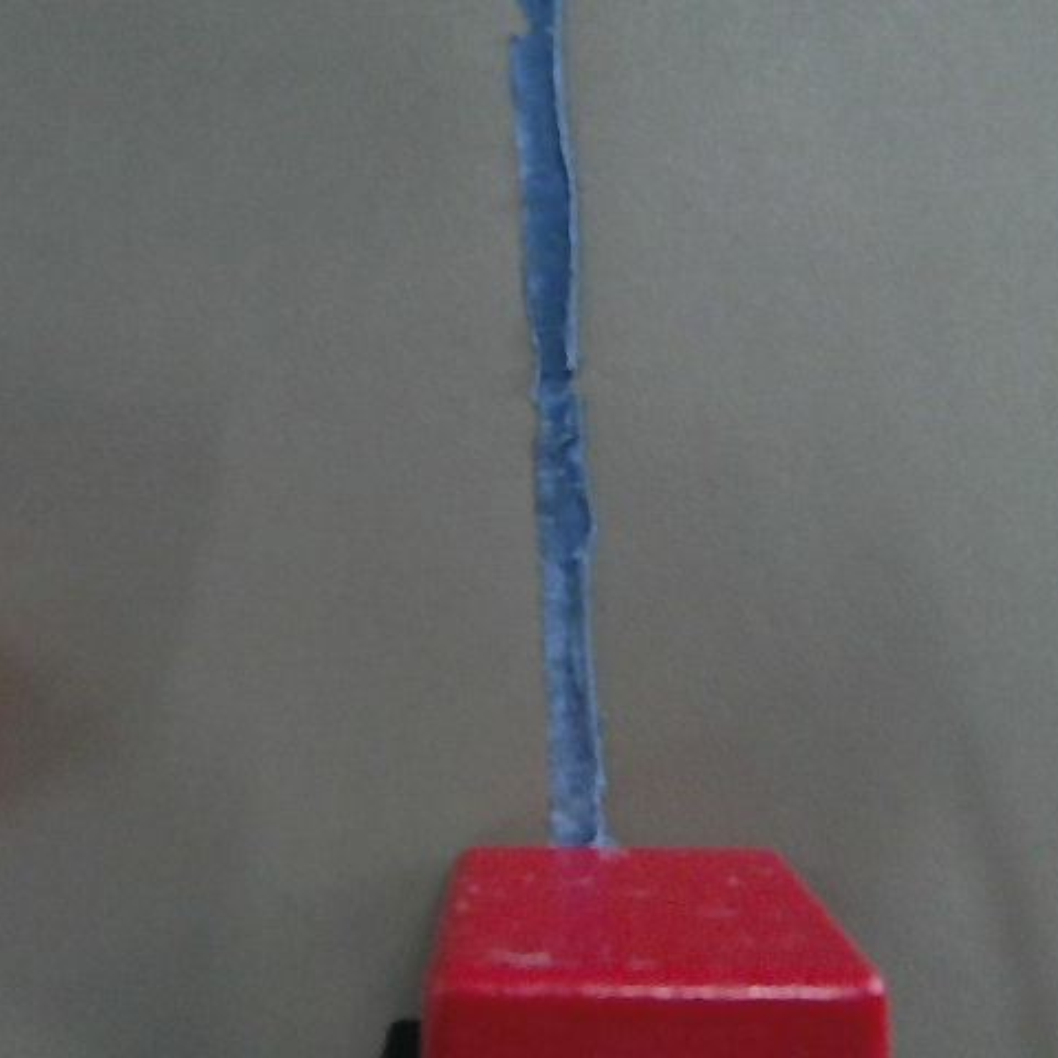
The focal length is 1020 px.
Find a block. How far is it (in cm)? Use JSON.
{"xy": [574, 953], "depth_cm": 11.5}
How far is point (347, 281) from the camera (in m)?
0.163
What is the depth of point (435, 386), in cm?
16.3
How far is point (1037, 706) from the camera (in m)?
0.161
